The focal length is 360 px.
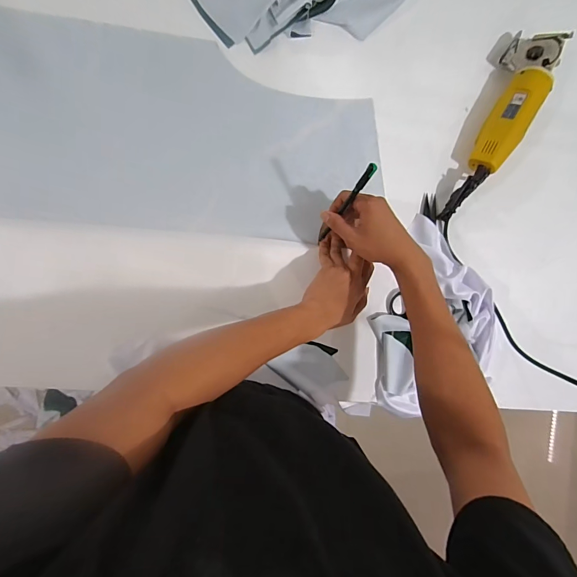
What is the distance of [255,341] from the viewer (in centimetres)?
39.8

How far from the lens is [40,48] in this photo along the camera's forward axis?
1.683 ft

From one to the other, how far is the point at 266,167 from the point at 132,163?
0.214m

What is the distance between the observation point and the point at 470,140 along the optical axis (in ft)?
1.989

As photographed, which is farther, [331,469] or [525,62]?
[525,62]

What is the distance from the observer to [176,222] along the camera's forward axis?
0.595 m

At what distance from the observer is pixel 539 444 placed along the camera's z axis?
172.5 cm

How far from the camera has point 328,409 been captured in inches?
56.23

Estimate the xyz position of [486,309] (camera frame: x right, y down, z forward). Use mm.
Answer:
(313, 34, 572)

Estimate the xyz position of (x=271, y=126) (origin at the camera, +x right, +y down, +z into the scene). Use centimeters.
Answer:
(-2.7, -24.9, 55.6)

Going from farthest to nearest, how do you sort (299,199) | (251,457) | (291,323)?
(299,199)
(291,323)
(251,457)

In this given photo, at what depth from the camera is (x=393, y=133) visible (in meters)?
0.605

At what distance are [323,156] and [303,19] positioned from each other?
0.208 m

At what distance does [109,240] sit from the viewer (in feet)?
1.898

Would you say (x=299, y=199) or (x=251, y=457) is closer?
(x=251, y=457)

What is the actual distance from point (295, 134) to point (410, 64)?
0.239 m

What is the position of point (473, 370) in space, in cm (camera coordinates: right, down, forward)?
(21.1, 9.3, 41.2)

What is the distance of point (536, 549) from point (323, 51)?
66.1cm

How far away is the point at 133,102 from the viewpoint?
55.9 centimetres

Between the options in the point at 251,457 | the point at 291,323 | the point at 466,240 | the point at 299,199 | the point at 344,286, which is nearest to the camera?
the point at 251,457

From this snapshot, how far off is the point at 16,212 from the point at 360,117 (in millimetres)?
548

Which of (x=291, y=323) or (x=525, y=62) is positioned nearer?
(x=291, y=323)

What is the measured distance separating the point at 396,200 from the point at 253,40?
0.334m
